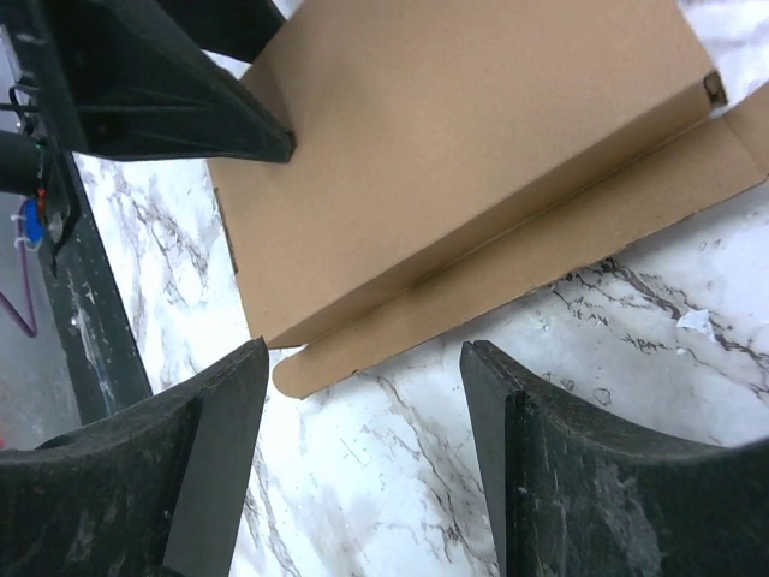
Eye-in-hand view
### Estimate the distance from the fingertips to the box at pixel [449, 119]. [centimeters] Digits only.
8.2

